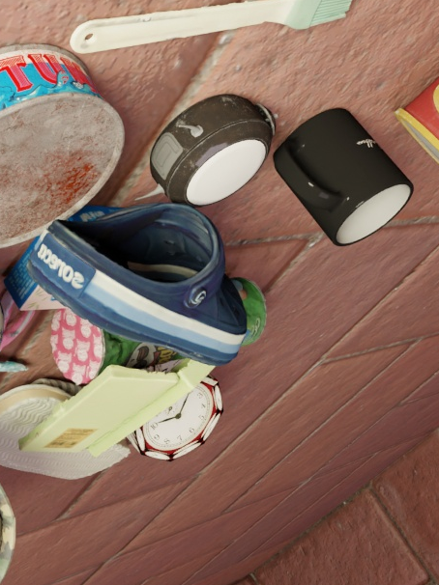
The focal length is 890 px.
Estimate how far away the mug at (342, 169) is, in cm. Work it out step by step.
Edges: (299, 125), (381, 227)
Real size parallel to the image plane ≈ 10.7 cm
Size in the image = √((381 - 299)² + (227 - 125)²) = 131 px
Depth = focal length · real size / size in the image = 890 · 10.7 / 131 = 72.7 cm
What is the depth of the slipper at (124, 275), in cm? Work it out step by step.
Edges: (28, 258), (247, 328)
Real size parallel to the image plane ≈ 16.1 cm
Size in the image = √((247 - 28)² + (328 - 258)²) = 230 px
Depth = focal length · real size / size in the image = 890 · 16.1 / 230 = 62.3 cm
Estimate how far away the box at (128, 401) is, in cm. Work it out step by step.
Edges: (20, 447), (213, 367)
Real size parallel to the image plane ≈ 18.7 cm
Size in the image = √((213 - 20)² + (447 - 367)²) = 209 px
Depth = focal length · real size / size in the image = 890 · 18.7 / 209 = 79.6 cm
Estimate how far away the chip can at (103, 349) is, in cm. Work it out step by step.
Edges: (51, 351), (266, 311)
Real size parallel to the image plane ≈ 20.5 cm
Size in the image = √((266 - 51)² + (351 - 311)²) = 219 px
Depth = focal length · real size / size in the image = 890 · 20.5 / 219 = 83.3 cm
